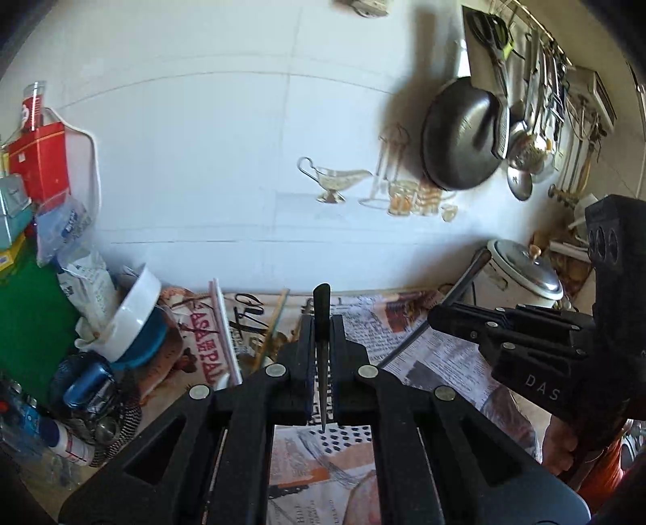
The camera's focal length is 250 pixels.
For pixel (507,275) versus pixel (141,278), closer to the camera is pixel (141,278).
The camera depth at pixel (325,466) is 0.269 meters.
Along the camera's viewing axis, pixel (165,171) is 0.322 meters out.
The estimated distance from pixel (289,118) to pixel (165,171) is 0.214 meters.
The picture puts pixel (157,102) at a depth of 0.255 meters.
